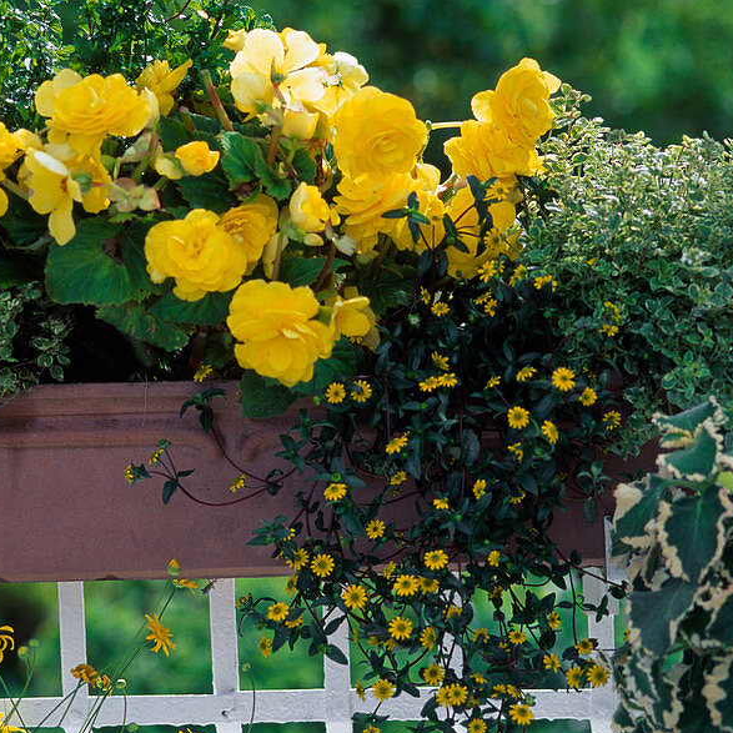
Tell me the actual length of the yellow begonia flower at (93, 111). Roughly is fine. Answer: about 0.1 meters
